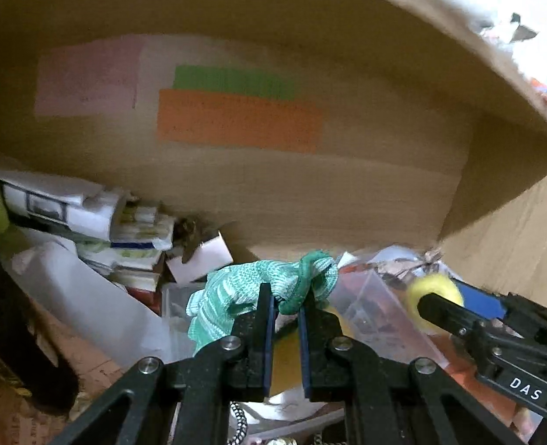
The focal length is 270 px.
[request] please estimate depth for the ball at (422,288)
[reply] About 16.1 centimeters
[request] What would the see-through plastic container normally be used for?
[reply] It is normally used for storing or holding loose items.
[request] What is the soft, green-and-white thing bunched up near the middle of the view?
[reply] A striped cloth
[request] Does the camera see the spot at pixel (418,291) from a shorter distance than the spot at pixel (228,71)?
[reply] Yes
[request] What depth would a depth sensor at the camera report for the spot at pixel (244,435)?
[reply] About 13.5 centimeters
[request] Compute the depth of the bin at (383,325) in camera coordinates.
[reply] About 29.5 centimeters
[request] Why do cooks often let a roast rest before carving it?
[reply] Resting lets the juices settle back into the meat so less runs out when it is cut.
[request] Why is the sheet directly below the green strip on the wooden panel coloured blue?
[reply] It isn't blue; the sheet below the green strip is orange.
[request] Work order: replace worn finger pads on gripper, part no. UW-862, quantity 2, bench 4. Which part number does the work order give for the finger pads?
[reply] The work order gives part number UW-862.
